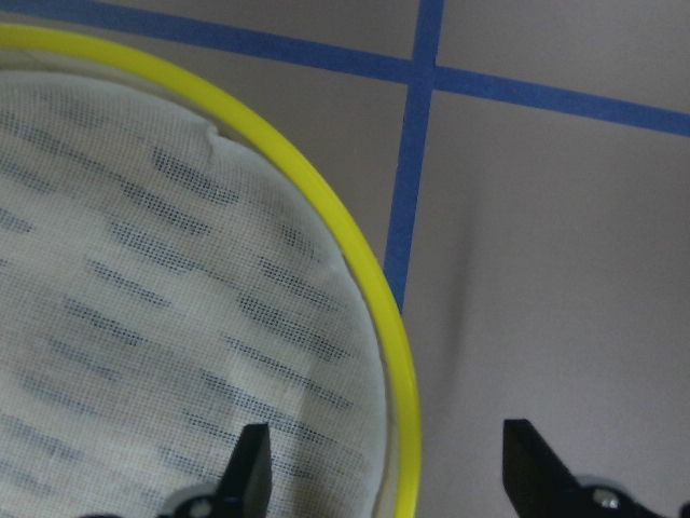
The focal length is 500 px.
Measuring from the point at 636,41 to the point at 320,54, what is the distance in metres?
0.132

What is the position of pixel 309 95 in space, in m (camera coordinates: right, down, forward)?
(-0.016, -0.062, 0.192)

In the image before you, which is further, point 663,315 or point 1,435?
point 663,315

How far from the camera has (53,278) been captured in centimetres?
17.1

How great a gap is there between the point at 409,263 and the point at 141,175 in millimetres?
103

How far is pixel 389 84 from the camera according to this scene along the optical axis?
0.641ft

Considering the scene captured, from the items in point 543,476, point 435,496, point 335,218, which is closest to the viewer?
point 543,476

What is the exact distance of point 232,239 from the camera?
0.176m

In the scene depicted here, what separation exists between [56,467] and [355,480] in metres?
0.103

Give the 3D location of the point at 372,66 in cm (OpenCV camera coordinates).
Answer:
(0.8, -7.4, 19.5)

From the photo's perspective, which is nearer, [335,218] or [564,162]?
[335,218]

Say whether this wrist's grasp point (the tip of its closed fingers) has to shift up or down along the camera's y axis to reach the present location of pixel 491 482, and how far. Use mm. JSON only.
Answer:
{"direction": "down", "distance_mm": 31}

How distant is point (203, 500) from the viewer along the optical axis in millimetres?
106

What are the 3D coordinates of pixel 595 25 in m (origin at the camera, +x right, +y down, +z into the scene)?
(0.101, -0.095, 0.205)

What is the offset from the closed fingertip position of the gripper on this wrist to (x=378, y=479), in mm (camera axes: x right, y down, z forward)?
(-1, 20, 17)

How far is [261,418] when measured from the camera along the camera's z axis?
0.176 m

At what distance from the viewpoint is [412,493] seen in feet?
0.574

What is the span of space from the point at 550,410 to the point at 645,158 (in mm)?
111

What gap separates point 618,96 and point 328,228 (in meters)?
0.135

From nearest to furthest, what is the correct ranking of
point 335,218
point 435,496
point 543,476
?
point 543,476
point 335,218
point 435,496

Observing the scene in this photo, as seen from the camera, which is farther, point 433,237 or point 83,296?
point 433,237

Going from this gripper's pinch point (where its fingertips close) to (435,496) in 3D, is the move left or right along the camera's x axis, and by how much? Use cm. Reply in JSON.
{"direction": "right", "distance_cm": 2.2}

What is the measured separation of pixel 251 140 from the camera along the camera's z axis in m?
0.167

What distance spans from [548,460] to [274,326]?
9.7cm

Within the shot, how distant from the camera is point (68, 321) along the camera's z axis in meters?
0.171

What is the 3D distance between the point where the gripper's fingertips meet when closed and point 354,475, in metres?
0.027

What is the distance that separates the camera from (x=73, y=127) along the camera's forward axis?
6.71 inches
